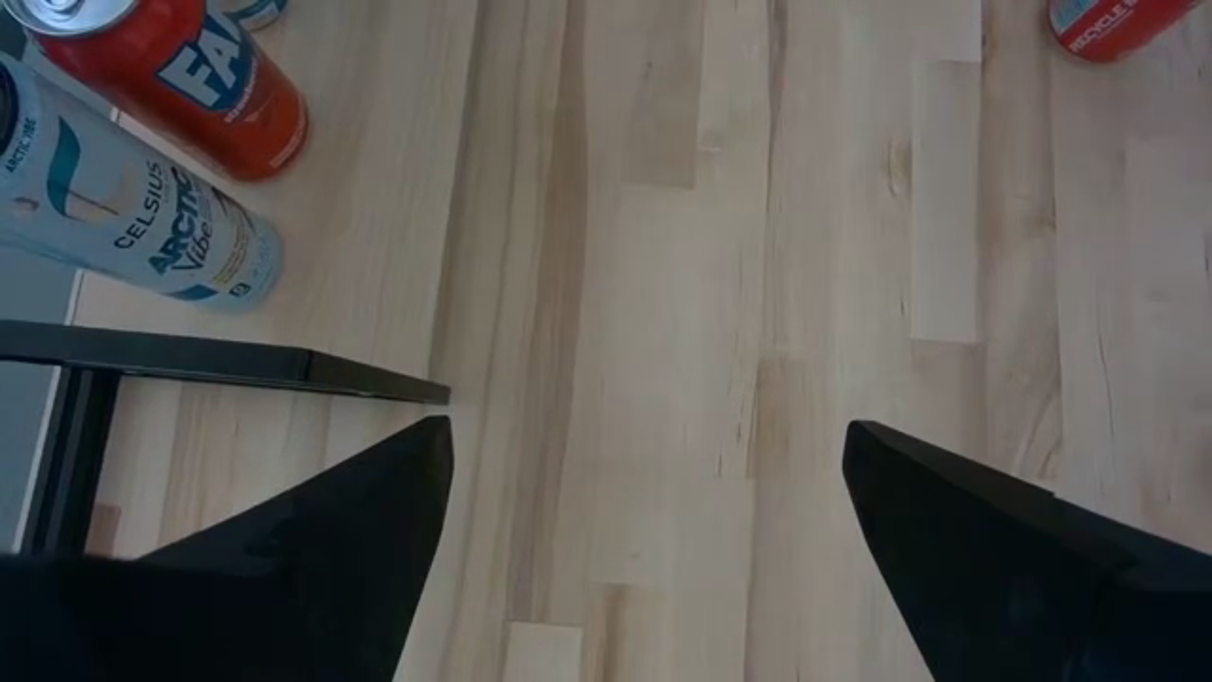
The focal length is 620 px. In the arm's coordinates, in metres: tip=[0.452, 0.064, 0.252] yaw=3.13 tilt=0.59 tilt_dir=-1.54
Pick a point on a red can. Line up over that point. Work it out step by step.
Red can: at (1101, 27)
Going straight down, the gripper lands at: (641, 482)
Offset right in the image ≈ 0.285 m
Offset up in the image ≈ 0.270 m
Image right, in the arm's axes = (cos(yaw), sin(yaw)) = (cos(3.13), sin(3.13)) = (-1.000, 0.012)
Image up, in the arm's axes = (-sin(yaw), cos(yaw)) = (-0.012, -1.000)
Move = offset right × image right + offset up × image up = 0.285 × (-1.000, 0.012) + 0.270 × (-0.012, -1.000) = (-0.288, -0.267) m
Goal = tip + move = (0.452, 0.064) + (-0.288, -0.267) = (0.164, -0.203) m
Distance to move = √((-0.288)² + (-0.267)²) = 0.393 m
Lined up before the move (within 0.02 m)? 0.393 ≥ 0.02, so no
